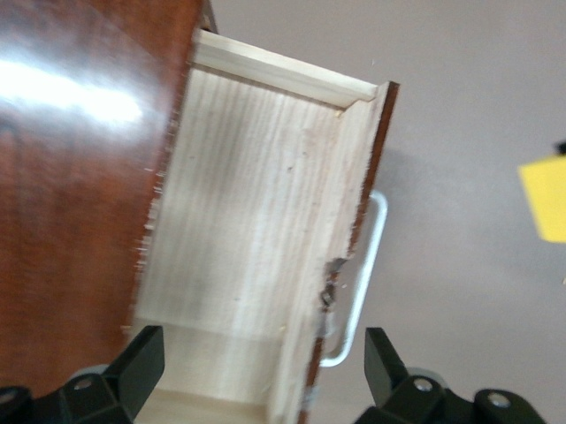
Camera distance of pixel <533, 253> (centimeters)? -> 46.9 centimeters
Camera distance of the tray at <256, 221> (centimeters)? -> 32.2 centimeters
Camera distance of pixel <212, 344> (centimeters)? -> 32.7 centimeters
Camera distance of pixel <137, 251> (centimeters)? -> 22.5 centimeters
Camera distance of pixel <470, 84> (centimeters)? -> 44.6 centimeters
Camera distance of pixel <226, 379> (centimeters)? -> 33.1 centimeters
